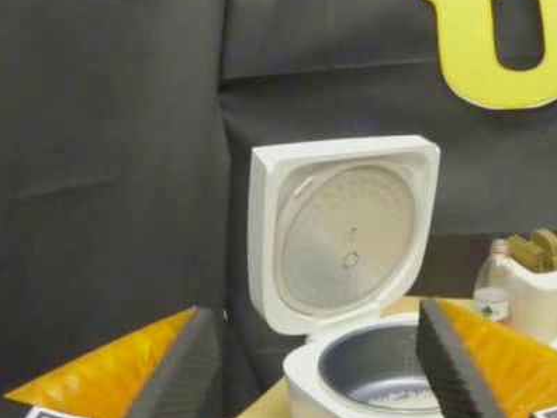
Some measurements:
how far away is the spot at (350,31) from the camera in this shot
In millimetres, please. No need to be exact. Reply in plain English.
942 millimeters from the camera.
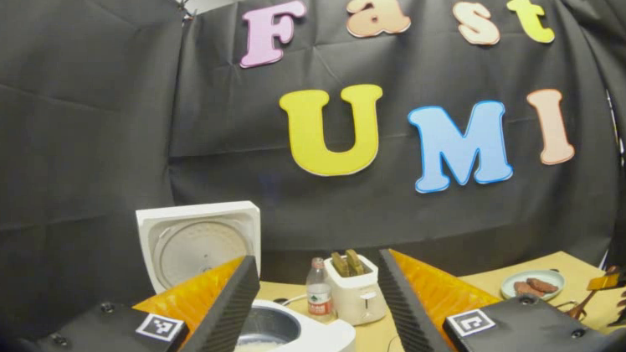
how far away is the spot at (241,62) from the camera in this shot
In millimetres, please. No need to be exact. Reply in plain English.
1004 millimeters from the camera.
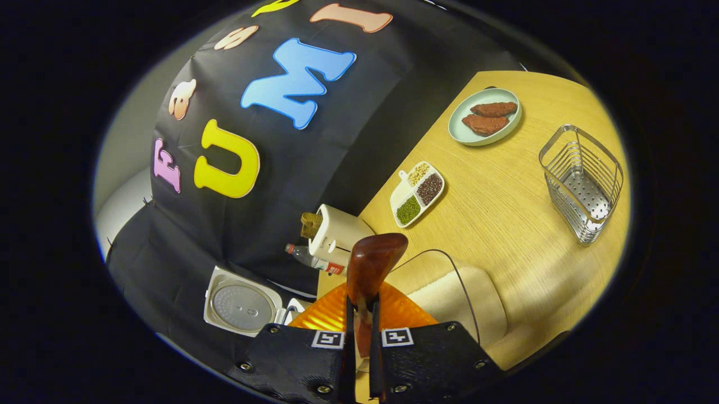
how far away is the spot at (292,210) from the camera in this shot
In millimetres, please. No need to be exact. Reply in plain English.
700 millimeters from the camera.
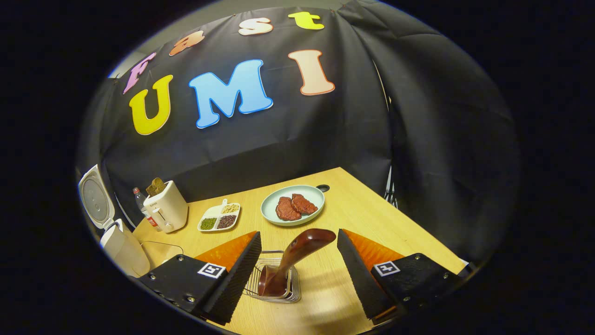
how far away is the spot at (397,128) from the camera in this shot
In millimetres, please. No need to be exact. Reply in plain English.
571 millimeters from the camera.
